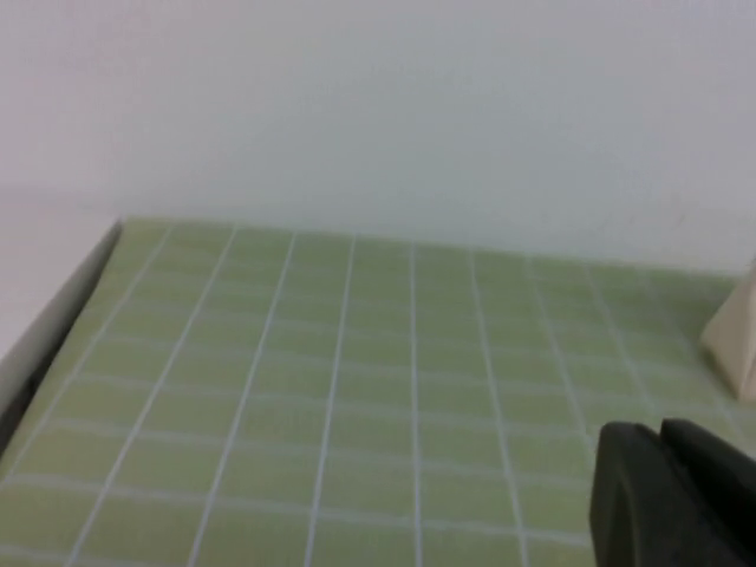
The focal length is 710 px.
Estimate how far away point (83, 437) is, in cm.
36.9
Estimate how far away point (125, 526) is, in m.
0.321
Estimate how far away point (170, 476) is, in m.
0.351
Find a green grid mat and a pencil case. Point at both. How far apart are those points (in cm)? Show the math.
Green grid mat: pixel (353, 389), depth ≈ 43.1 cm
Pencil case: pixel (735, 336), depth ≈ 48.6 cm
Difference across the image ≈ 25.8 cm
Depth difference = 48.6 - 43.1 = 5.5 cm
Total distance = sqrt(difference across the image^2 + depth difference^2) = sqrt(25.8^2 + 5.5^2) = 26.4 cm
